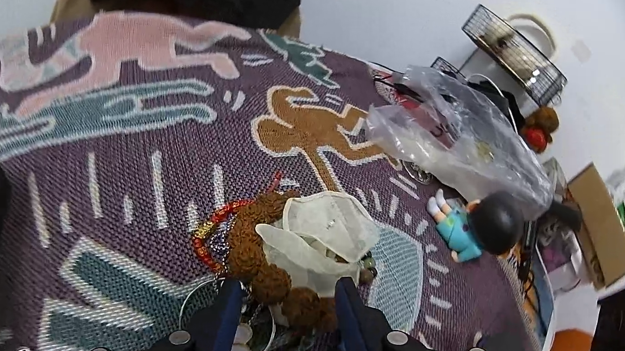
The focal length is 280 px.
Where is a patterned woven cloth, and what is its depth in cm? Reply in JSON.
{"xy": [125, 126], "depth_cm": 18.3}
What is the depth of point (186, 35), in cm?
26.9
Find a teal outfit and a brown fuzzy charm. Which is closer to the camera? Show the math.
Teal outfit: pixel (452, 229), depth ≈ 25.3 cm
Brown fuzzy charm: pixel (302, 311), depth ≈ 12.6 cm
Depths: 12.6 < 25.3
Closer to the camera: brown fuzzy charm
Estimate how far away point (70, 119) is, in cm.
16.6
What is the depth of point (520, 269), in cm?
29.4
